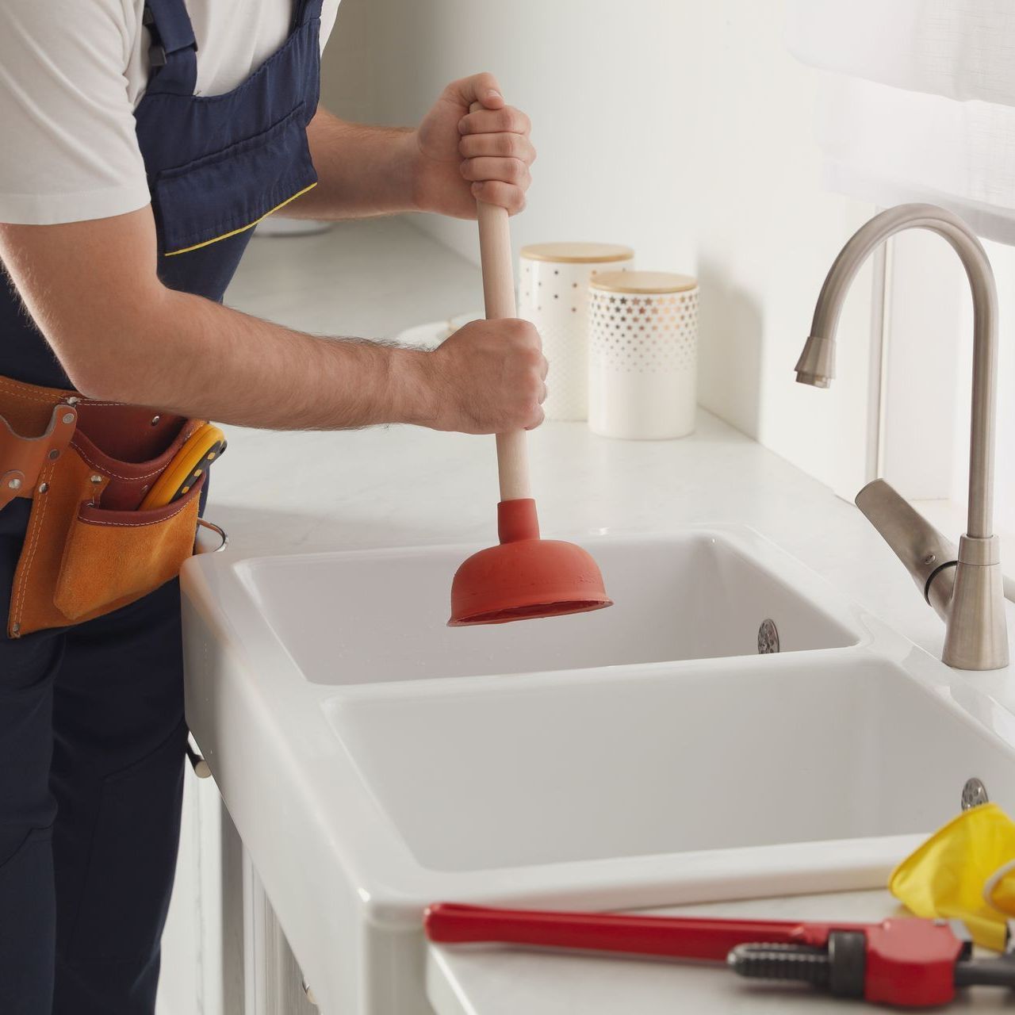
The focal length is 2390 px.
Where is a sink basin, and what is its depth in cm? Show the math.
Position in the image: (637, 628)
Endpoints: (262, 613), (856, 633)
Apparent span = √((856 - 262)² + (633 - 613)²) = 594 px
Physical span ≈ 46.1 cm
Distance from the camera = focal length · physical span / apparent span = 2390 · 46.1 / 594 = 185.5 cm
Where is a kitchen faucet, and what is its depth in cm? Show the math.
Position in the image: (881, 504)
Endpoints: (889, 208), (974, 667)
Apparent span = √((974 - 889)² + (667 - 208)²) = 467 px
Physical span ≈ 31.3 cm
Distance from the camera = focal length · physical span / apparent span = 2390 · 31.3 / 467 = 160.2 cm
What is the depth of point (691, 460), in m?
2.176
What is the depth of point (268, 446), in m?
2.249
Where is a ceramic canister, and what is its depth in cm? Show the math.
Position in the image: (564, 314)
Endpoints: (561, 417), (571, 243)
Apparent span = √((571 - 561)² + (417 - 243)²) = 174 px
Physical span ≈ 17.0 cm
Distance from the camera = focal length · physical span / apparent span = 2390 · 17.0 / 174 = 233.5 cm
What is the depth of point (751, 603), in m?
1.818
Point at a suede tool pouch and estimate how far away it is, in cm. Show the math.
Position in the image: (97, 539)
Endpoints: (7, 628), (198, 423)
Apparent span = √((198 - 7)² + (628 - 423)²) = 280 px
Physical span ≈ 20.0 cm
Distance from the camera = focal length · physical span / apparent span = 2390 · 20.0 / 280 = 170.7 cm
